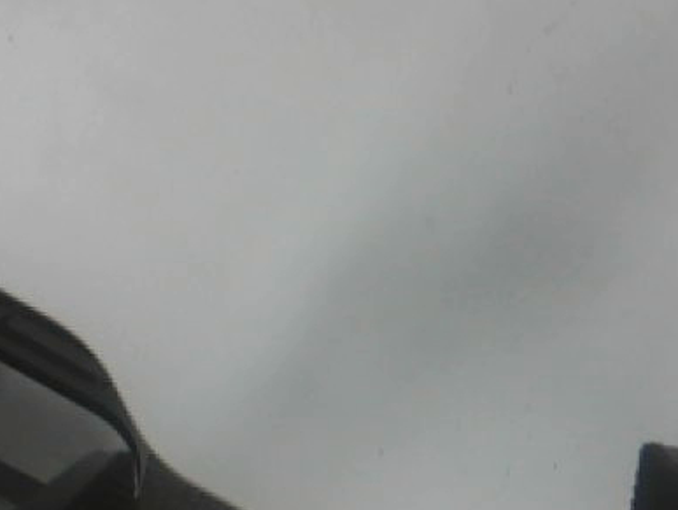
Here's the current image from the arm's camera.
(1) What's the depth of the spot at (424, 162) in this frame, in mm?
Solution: 255 mm
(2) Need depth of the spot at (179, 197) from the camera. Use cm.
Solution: 25.1 cm
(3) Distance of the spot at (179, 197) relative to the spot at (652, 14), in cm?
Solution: 14.9 cm
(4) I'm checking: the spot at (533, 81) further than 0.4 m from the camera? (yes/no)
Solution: no
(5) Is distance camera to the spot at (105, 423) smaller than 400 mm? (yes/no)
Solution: no
